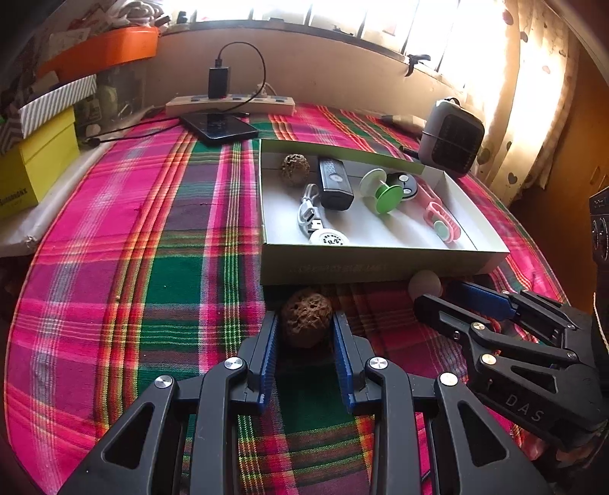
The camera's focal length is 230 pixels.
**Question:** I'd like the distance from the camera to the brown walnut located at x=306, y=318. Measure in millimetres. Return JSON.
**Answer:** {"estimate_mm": 110}

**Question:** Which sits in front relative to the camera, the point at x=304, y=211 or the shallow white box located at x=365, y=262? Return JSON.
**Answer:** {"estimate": "shallow white box located at x=365, y=262"}

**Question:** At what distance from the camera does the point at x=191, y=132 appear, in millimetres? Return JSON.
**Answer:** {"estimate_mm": 279}

